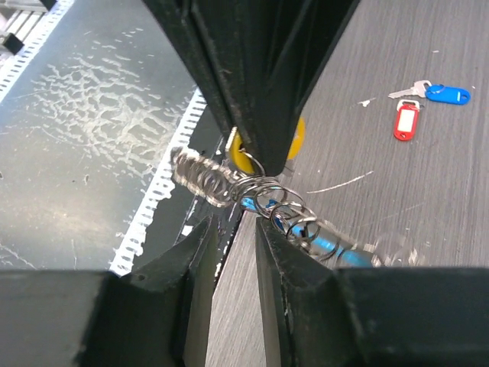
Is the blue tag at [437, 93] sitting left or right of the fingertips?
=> Right
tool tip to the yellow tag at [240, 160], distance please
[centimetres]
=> 4.5 centimetres
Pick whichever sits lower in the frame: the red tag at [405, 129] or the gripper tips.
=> The gripper tips
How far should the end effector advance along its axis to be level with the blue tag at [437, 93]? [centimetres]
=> 24.0 centimetres
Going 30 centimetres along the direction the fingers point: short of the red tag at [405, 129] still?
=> No
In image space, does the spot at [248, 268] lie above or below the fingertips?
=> Below
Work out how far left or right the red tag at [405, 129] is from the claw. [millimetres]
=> Right by 198 millimetres
